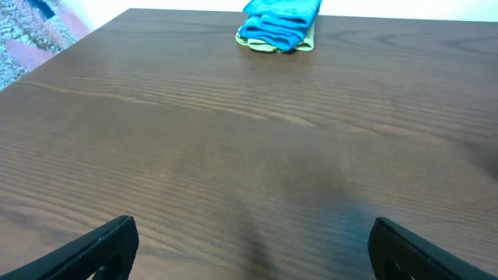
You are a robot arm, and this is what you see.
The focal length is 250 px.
Is the green cloth at (257, 43) left or right of the gripper, and by how much, in centimetres?
Answer:
1.0 to the right
Does the robot need to move its hand up or down, as its camera sees things, to point at the green cloth at (257, 43)?
Answer:
up
How far is it, along the gripper's heading, from the fingertips to the green cloth at (257, 43), in centimetres?
Answer:
39.5
